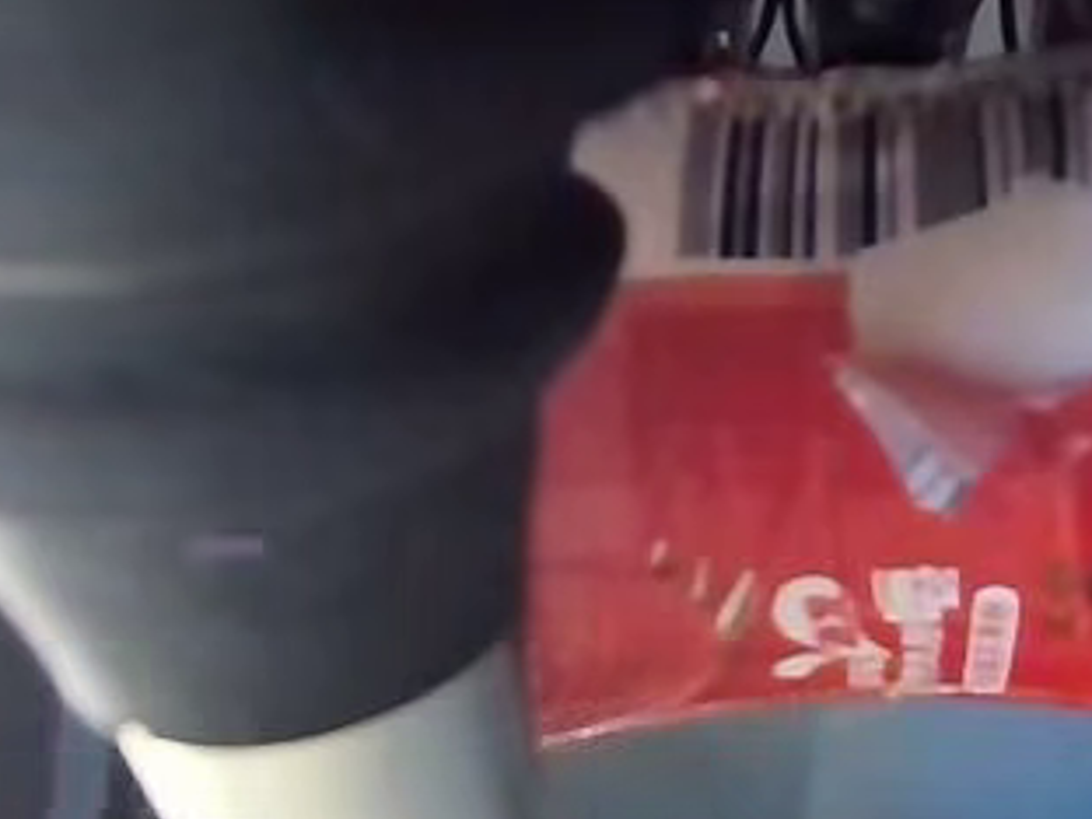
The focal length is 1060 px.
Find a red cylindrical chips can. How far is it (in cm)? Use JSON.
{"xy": [1016, 376], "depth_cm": 8.1}
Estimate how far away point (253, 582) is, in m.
0.062
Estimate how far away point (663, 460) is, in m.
0.085
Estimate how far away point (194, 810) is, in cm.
7.6
